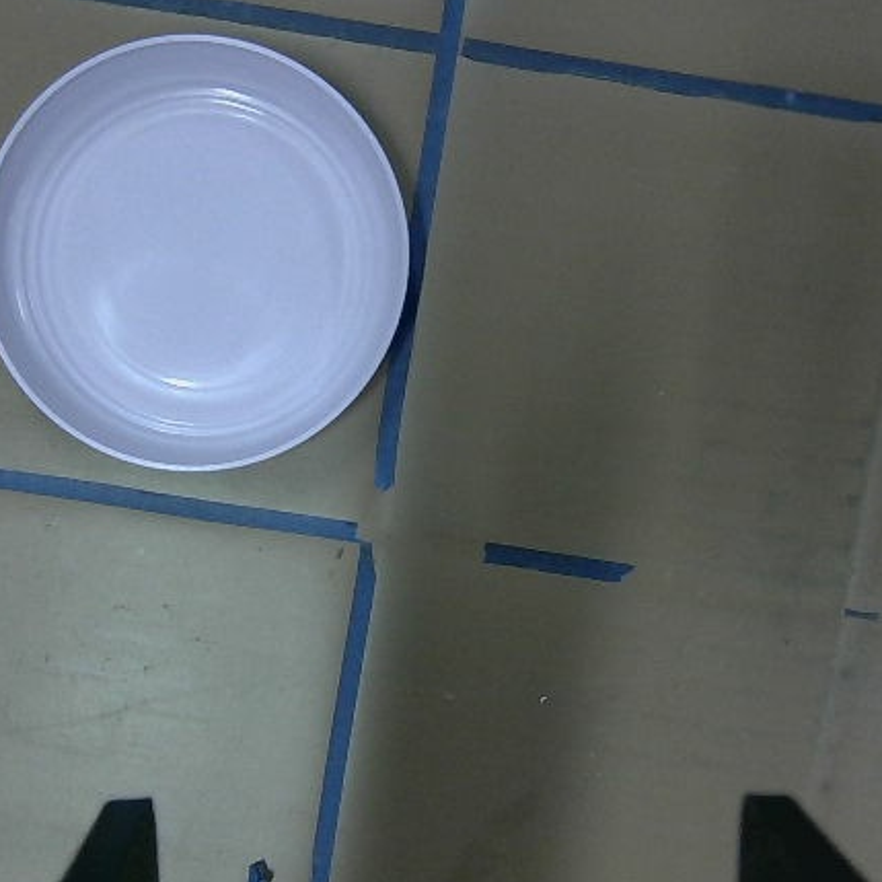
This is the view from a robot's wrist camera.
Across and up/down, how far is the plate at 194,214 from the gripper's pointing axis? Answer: 10.2 cm to the left and 14.5 cm up
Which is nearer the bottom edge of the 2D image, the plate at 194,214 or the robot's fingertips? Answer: the robot's fingertips
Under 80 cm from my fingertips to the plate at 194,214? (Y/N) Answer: Y
